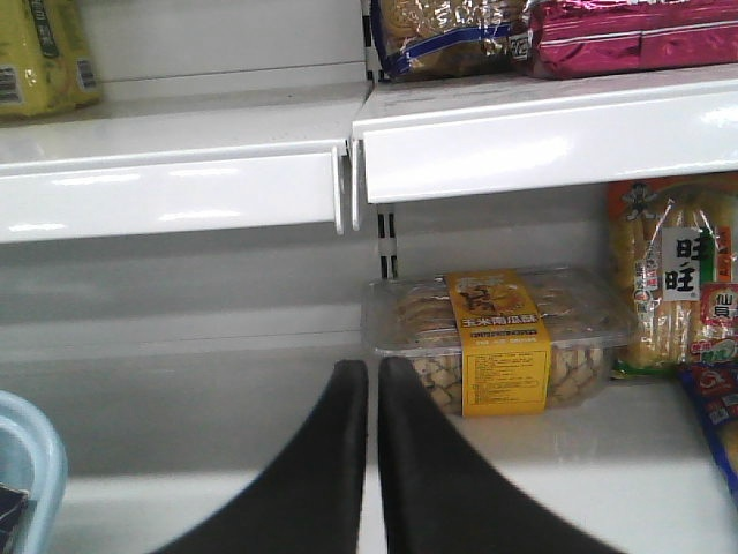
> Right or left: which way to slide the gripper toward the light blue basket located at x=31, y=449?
left
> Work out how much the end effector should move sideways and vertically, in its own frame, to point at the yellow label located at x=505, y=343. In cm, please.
11.7 centimeters to the right and 16.6 centimeters down
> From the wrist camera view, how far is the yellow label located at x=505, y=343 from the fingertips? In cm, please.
37.3 centimeters
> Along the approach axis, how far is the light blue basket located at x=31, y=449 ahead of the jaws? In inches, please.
5.9 inches
